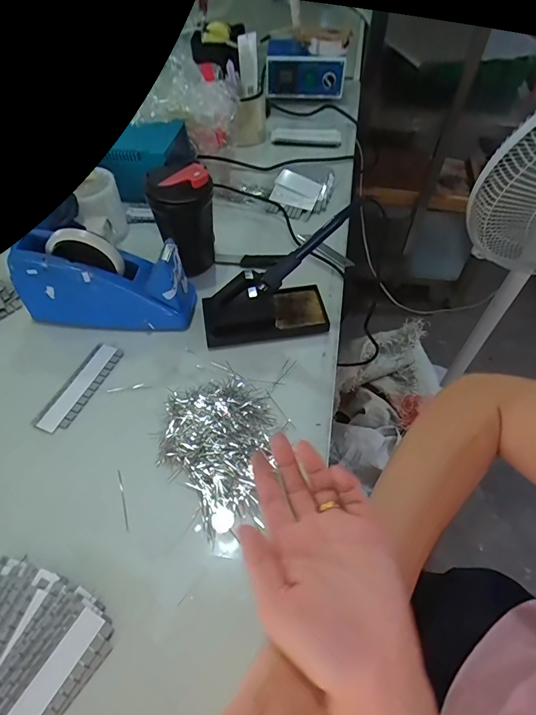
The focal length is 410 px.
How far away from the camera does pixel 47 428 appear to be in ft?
1.517

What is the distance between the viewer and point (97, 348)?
530mm

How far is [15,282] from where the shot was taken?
515mm

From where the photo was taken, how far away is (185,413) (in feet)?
1.531

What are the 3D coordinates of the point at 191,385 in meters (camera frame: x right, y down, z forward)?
(-0.090, 0.033, 0.488)

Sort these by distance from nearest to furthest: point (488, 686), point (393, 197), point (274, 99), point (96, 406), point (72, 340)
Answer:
point (488, 686)
point (96, 406)
point (72, 340)
point (274, 99)
point (393, 197)

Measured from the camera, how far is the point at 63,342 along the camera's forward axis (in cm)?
53.3

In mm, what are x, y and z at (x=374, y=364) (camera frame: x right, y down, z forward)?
(246, 16, 955)

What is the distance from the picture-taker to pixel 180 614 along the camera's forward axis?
35.9 centimetres

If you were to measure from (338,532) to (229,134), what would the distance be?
0.684m

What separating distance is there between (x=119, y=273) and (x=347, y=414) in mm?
593

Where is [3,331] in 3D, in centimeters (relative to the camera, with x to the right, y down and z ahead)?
(-34.9, -3.4, 54.6)

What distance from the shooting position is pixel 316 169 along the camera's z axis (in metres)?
0.741

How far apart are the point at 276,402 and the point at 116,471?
0.616ft

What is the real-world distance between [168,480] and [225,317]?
0.696ft

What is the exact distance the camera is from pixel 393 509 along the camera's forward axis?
0.337 m

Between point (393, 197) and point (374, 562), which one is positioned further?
point (393, 197)

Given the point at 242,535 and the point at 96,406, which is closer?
the point at 242,535

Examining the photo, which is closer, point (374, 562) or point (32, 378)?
point (374, 562)

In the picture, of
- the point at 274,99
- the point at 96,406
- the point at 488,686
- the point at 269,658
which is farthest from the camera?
the point at 274,99

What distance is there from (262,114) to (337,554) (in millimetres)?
814

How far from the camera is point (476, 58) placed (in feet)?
2.715

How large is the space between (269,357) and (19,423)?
0.969 feet
